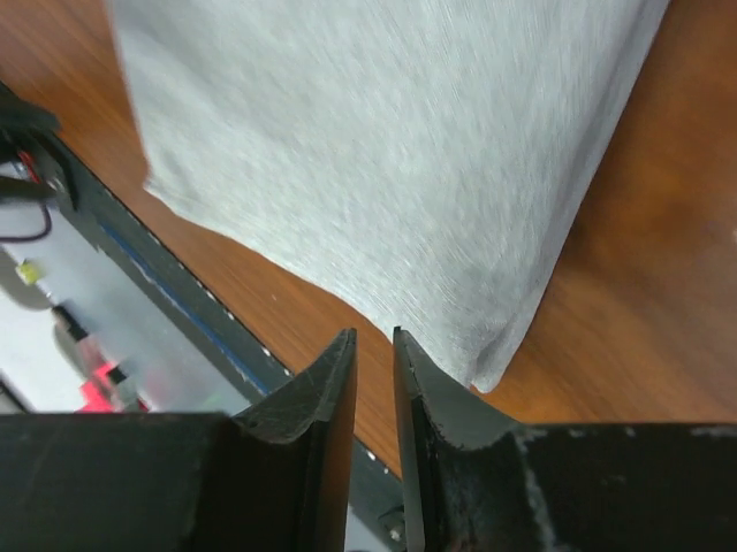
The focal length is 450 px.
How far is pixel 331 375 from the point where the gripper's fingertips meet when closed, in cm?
5.0

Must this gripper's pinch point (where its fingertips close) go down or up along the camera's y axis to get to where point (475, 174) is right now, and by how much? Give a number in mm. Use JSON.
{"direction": "up", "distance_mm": 56}

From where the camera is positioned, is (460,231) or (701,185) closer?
(701,185)

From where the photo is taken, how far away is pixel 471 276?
183mm

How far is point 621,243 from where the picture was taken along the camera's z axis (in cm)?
14.0

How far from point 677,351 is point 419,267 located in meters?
0.099

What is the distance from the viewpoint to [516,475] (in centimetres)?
3.1

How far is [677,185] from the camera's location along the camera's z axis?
12.2 cm

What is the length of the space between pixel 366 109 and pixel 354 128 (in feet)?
0.035

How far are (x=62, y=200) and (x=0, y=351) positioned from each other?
7.443 ft

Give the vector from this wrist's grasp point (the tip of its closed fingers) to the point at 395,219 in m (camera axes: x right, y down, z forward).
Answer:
(0.009, -0.045, 0.040)

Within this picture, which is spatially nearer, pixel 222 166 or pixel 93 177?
pixel 222 166

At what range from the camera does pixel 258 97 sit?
0.658 ft

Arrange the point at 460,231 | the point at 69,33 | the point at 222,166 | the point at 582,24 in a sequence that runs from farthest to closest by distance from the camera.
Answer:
1. the point at 69,33
2. the point at 222,166
3. the point at 460,231
4. the point at 582,24

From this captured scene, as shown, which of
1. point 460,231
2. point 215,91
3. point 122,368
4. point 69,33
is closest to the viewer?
point 460,231

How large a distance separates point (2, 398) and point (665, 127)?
2.777 metres

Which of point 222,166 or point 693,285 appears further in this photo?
point 222,166

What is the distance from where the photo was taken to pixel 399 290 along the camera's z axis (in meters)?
0.213

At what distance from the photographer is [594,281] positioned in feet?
0.501

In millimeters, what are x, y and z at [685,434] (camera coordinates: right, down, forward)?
(23, 11, 33)

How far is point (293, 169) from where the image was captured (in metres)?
0.214

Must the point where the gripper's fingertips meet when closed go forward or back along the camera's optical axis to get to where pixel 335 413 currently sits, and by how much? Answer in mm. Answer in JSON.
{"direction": "back", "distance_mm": 68}

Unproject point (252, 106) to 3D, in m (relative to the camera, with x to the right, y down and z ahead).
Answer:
(-0.057, -0.081, 0.207)

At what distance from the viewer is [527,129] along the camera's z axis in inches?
5.42

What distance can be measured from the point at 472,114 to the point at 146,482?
0.464 ft

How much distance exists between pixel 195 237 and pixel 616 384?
28.6cm

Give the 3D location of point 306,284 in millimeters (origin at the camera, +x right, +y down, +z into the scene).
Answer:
(-42, 1, 270)
